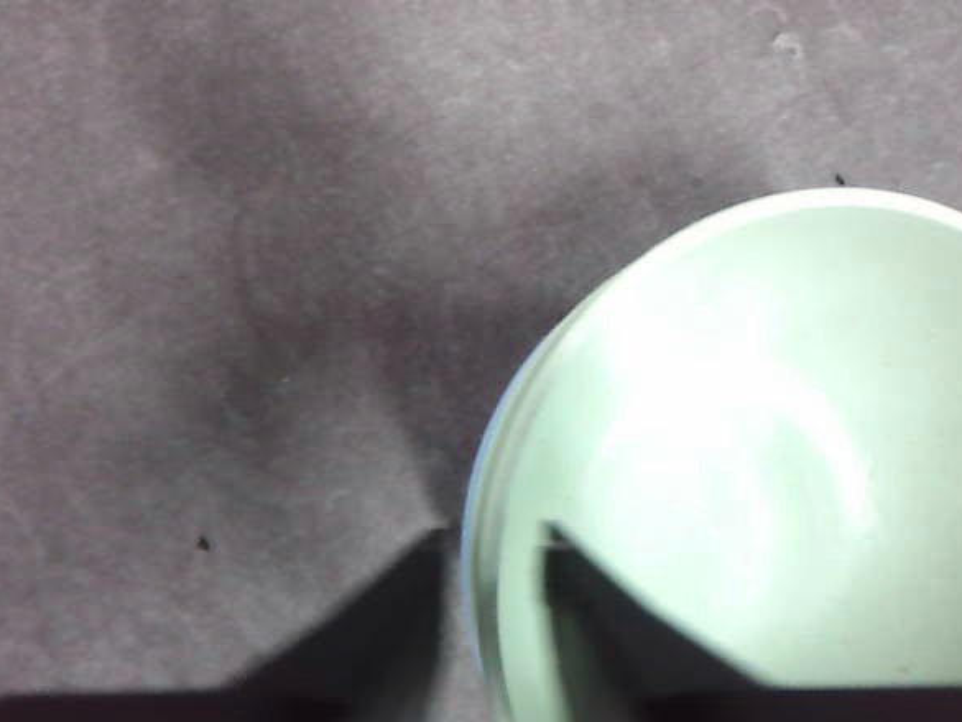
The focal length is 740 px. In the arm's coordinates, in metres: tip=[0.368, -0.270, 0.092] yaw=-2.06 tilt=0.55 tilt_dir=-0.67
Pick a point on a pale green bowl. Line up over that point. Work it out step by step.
Pale green bowl: at (763, 423)
Where the gripper would land: (495, 546)
Offset right in the image ≈ 0.081 m
Offset up in the image ≈ 0.032 m
Image right, in the arm's axes = (cos(yaw), sin(yaw)) = (cos(-2.06), sin(-2.06)) = (-0.470, -0.883)
Image up, in the arm's axes = (-sin(yaw), cos(yaw)) = (0.883, -0.470)
Move = offset right × image right + offset up × image up = 0.081 × (-0.470, -0.883) + 0.032 × (0.883, -0.470) = (-0.010, -0.087) m
New position = tip + move = (0.368, -0.270) + (-0.010, -0.087) = (0.358, -0.357) m
Distance to move = √((-0.010)² + (-0.087)²) = 0.088 m
Already lined up (within 0.02 m)? 0.088 ≥ 0.02, so no
